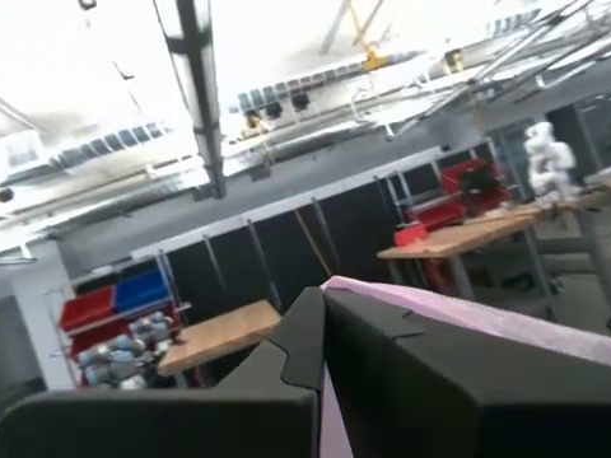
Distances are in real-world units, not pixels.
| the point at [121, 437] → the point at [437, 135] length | 602 centimetres |
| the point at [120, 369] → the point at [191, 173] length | 292 centimetres |
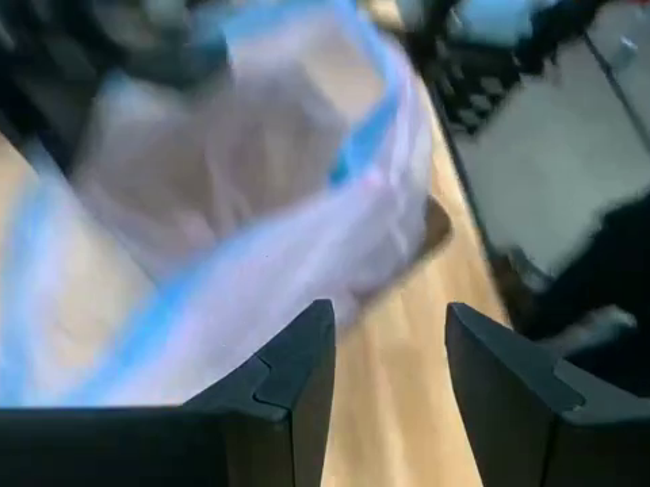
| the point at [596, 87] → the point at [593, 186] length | 83 centimetres |
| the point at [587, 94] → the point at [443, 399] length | 248 centimetres |
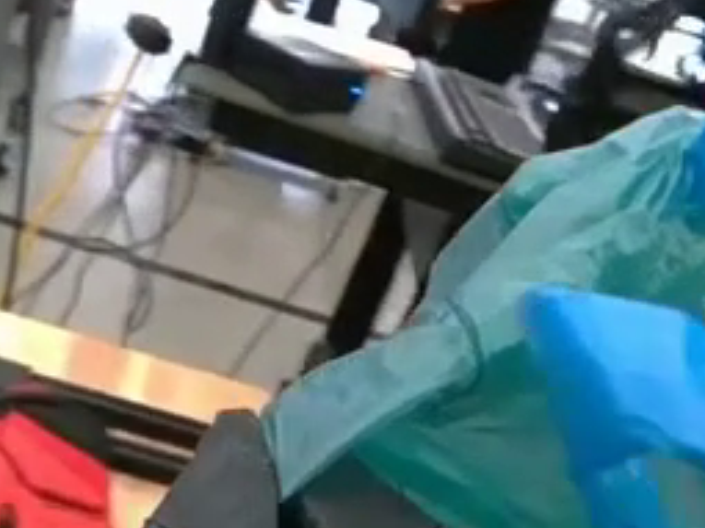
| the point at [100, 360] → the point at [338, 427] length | 77 centimetres |
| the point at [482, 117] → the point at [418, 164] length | 17 centimetres |
